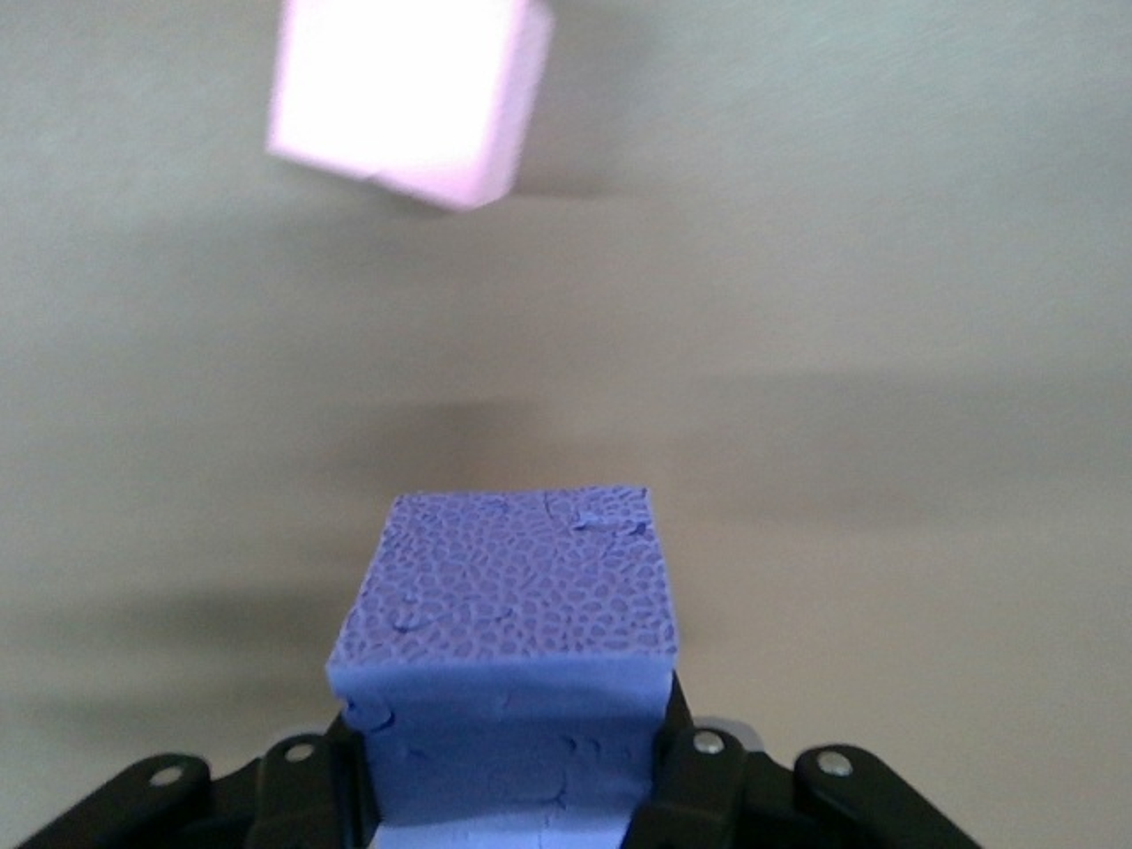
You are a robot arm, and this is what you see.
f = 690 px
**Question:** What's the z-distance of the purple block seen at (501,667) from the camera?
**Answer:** approx. 11.2 cm

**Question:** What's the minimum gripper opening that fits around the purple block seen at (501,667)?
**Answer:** approx. 5.7 cm

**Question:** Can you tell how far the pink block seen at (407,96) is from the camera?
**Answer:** approx. 18.5 cm

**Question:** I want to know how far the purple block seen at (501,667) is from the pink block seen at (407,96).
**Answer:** approx. 15.2 cm

